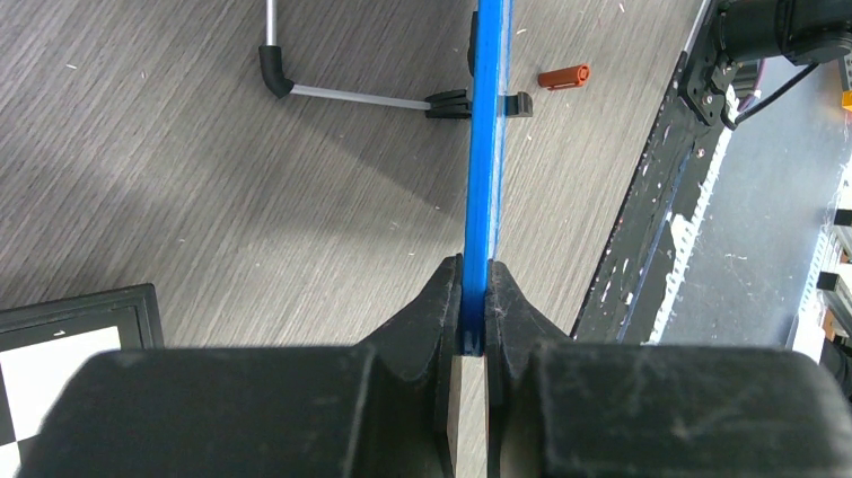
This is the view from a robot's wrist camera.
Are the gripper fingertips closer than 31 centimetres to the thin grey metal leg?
yes
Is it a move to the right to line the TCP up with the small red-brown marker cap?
yes
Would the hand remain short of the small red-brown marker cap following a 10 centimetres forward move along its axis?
yes
